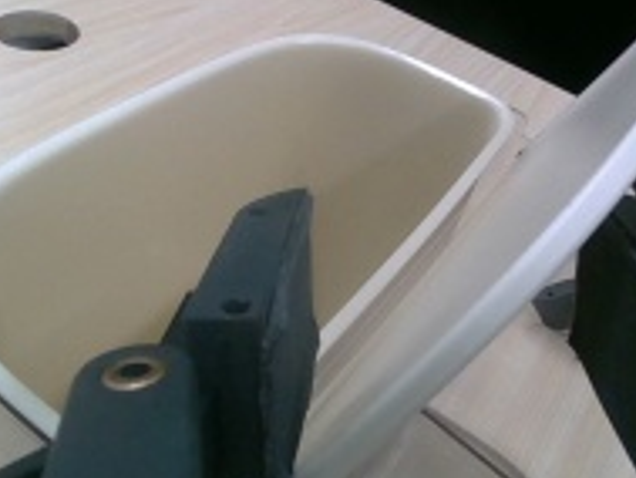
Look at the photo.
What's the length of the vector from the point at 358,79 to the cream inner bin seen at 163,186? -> 0.071 metres.
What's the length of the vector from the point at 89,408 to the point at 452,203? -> 0.121 metres.
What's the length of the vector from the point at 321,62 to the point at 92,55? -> 0.267 metres.
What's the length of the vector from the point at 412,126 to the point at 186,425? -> 0.173 metres.
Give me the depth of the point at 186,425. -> 0.066 metres.
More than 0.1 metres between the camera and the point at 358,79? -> Yep.
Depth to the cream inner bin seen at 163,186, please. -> 0.195 metres.
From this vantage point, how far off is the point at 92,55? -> 0.445 metres.
